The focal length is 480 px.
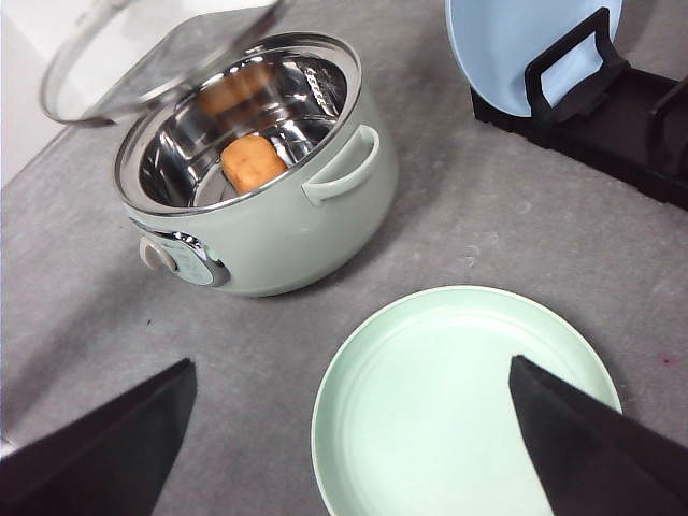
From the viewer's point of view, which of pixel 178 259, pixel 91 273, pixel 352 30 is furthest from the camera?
pixel 352 30

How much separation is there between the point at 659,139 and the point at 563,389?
358mm

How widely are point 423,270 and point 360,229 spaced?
67 mm

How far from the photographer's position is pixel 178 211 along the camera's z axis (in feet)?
1.20

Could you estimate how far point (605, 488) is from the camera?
8.6 cm

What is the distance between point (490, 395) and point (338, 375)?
0.361 ft

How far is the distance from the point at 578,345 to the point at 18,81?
0.90 metres

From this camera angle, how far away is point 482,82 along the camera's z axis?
0.44m

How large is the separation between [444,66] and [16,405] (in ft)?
1.97

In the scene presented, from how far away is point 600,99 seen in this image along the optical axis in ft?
1.52

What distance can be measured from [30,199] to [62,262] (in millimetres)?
204

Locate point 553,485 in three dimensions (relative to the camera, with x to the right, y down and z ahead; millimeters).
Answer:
(43, 49, 104)

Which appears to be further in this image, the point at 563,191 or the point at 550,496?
the point at 563,191

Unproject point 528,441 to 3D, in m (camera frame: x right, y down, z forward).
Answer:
(0.041, 0.043, 0.115)

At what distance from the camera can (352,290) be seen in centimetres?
43.8

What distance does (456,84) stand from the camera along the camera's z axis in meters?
0.57

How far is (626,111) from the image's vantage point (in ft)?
1.48

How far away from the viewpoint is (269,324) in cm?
44.5

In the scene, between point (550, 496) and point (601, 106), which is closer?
point (550, 496)

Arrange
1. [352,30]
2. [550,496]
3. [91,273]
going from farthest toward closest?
[352,30] > [91,273] > [550,496]

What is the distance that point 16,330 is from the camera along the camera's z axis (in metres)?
0.56

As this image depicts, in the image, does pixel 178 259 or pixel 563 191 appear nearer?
pixel 178 259

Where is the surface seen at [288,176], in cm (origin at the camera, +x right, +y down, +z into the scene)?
(-4.7, -5.7, 35.0)
